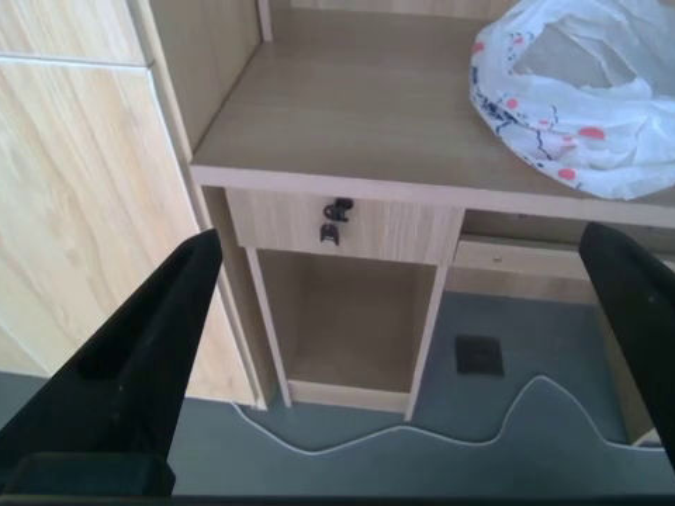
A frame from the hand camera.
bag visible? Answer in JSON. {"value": true}
